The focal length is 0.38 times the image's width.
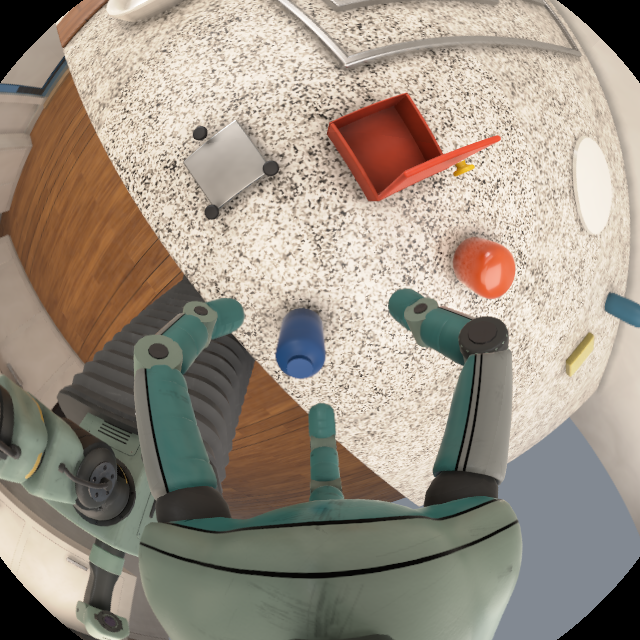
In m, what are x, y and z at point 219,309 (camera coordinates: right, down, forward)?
(-0.046, -0.005, 0.104)

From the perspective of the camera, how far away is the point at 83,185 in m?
0.89

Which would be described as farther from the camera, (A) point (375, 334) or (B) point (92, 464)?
(A) point (375, 334)

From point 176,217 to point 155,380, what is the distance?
356 mm

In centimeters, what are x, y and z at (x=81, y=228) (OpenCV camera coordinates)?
(-173.6, -66.6, 103.2)

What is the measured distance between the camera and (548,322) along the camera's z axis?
0.43 metres

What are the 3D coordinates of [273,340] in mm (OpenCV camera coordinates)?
(-82, 36, 418)

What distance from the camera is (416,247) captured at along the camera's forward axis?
34.8 cm

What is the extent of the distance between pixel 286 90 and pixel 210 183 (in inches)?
7.01

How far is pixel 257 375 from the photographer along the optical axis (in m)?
1.65

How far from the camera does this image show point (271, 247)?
0.34 m

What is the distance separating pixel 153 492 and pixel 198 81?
46.3cm

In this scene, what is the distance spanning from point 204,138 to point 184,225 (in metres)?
0.14

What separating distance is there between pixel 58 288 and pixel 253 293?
2399mm

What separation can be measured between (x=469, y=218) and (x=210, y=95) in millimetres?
457

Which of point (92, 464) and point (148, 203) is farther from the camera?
point (148, 203)

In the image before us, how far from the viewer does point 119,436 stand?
0.898 ft

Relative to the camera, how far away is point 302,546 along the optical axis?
0.02m

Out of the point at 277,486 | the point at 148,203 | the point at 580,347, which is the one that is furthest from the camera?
the point at 277,486

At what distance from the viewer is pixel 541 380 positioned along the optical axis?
0.54 metres

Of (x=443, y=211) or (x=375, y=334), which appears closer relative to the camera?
(x=443, y=211)

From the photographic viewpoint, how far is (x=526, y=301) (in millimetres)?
399

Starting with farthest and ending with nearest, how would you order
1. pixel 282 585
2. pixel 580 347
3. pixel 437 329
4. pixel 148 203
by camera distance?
pixel 580 347
pixel 148 203
pixel 437 329
pixel 282 585
